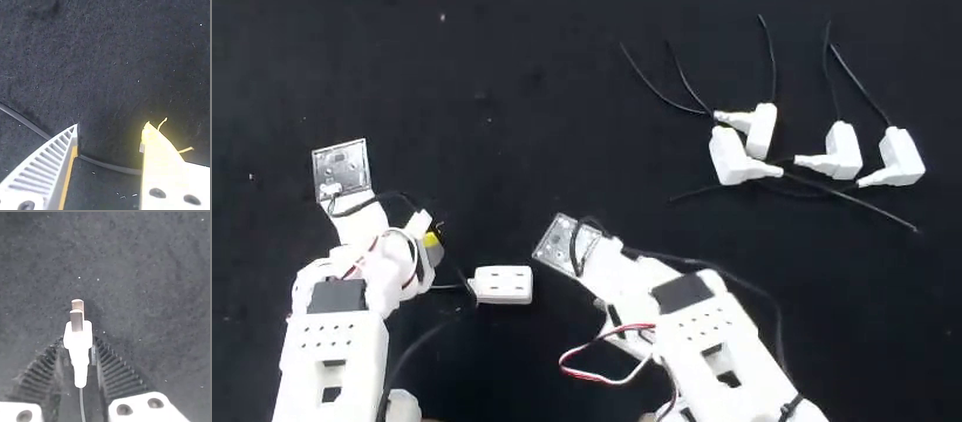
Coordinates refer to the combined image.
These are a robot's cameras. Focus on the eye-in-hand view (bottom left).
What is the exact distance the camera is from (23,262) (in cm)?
10.8

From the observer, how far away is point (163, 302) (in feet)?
0.425

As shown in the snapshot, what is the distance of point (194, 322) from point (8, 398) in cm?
11.9

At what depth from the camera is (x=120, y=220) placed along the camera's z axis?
11.0 centimetres

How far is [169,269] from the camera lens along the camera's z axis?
0.123 metres

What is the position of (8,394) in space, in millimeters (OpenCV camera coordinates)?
(-39, 32, 79)

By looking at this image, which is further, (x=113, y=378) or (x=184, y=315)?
(x=184, y=315)

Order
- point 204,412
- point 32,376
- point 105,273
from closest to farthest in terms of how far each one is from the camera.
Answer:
point 32,376, point 105,273, point 204,412

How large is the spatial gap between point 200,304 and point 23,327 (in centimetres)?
11.4

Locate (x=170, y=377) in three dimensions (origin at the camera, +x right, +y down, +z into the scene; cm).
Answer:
(4.7, 4.3, 14.8)

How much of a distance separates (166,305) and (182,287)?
0.049 feet

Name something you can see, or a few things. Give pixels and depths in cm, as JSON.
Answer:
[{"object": "white plug", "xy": [78, 343], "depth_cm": 11.1}]

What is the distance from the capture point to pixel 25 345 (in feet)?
0.402

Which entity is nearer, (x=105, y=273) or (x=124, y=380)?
(x=124, y=380)

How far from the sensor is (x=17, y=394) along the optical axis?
3.16 inches

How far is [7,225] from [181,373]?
0.481 ft

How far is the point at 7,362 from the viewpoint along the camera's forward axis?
0.124 m

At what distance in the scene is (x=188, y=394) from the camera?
6.14 inches
